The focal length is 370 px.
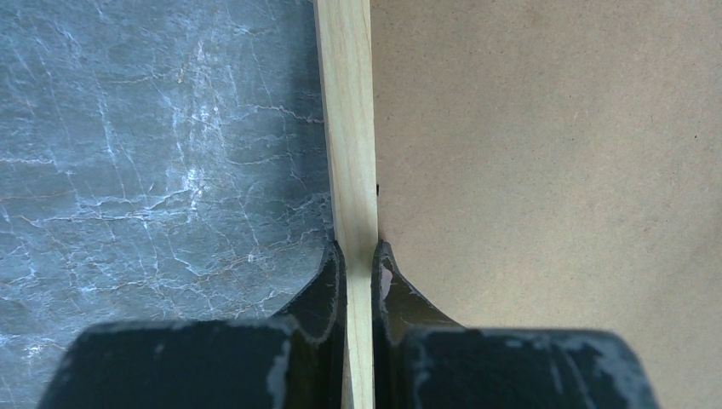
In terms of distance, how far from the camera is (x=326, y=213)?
0.148 m

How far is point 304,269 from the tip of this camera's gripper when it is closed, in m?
0.027

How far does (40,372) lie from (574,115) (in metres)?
0.242

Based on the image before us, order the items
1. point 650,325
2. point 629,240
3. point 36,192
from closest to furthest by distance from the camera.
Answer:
1. point 36,192
2. point 629,240
3. point 650,325

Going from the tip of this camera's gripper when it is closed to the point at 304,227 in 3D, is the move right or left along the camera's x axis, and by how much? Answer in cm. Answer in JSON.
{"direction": "left", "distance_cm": 2.3}

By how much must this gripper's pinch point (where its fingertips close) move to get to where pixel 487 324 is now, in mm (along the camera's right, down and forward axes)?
(63, 41, 35)

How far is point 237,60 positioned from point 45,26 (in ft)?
0.173

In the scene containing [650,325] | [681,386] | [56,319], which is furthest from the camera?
[681,386]

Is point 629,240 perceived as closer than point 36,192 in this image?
No

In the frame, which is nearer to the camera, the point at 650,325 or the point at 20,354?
the point at 20,354

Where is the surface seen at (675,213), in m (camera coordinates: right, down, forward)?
(0.151, 0.004, 0.177)

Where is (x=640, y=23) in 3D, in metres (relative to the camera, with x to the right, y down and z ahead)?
(0.100, -0.067, 0.133)

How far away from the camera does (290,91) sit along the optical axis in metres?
0.126

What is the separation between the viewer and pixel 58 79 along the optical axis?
0.365 feet

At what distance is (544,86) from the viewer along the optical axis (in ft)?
0.448

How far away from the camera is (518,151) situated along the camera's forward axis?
0.479ft

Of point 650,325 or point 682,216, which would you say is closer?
point 682,216

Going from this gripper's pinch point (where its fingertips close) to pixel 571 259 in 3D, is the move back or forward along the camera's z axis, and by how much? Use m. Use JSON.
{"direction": "forward", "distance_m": 0.027}

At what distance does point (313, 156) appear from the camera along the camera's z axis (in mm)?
137

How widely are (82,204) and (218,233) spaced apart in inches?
1.81

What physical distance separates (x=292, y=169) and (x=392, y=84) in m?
0.048

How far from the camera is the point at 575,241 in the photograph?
0.564 feet

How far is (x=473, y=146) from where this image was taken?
142mm

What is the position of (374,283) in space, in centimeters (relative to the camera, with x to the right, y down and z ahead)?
(0.2, 2.1, 10.2)

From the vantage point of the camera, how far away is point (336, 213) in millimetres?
131

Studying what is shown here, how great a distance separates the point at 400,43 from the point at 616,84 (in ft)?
0.289

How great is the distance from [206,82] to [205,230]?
55mm
